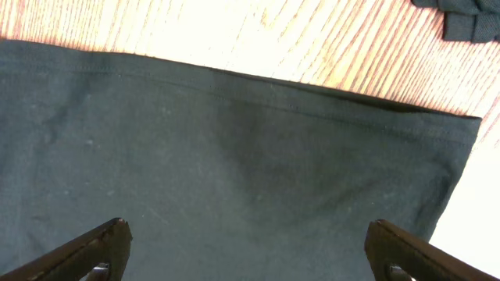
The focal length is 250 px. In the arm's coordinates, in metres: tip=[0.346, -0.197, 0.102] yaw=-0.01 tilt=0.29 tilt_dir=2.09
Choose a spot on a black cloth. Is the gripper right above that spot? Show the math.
Black cloth: pixel (248, 167)
Spot straight below the gripper: (269, 159)
Offset right in the picture: about -0.017 m
Offset up in the picture: about -0.007 m
Picture right, in the arm's axes = (cos(yaw), sin(yaw)) = (cos(-0.01), sin(-0.01)) = (1.000, -0.010)
Picture up, in the arm's axes = (-sin(yaw), cos(yaw)) = (0.010, 1.000)
Move = offset right * picture right + offset up * picture up = -0.017 * (1.000, -0.010) + (-0.007) * (0.010, 1.000) = (-0.017, -0.007) m
Target = tip + move = (0.346, -0.197) + (-0.017, -0.007) = (0.329, -0.204) m
Length of the move = sqrt((-0.017)^2 + (-0.007)^2) = 0.018 m
Lined up (within 0.02 m)? 0.018 < 0.02, so yes
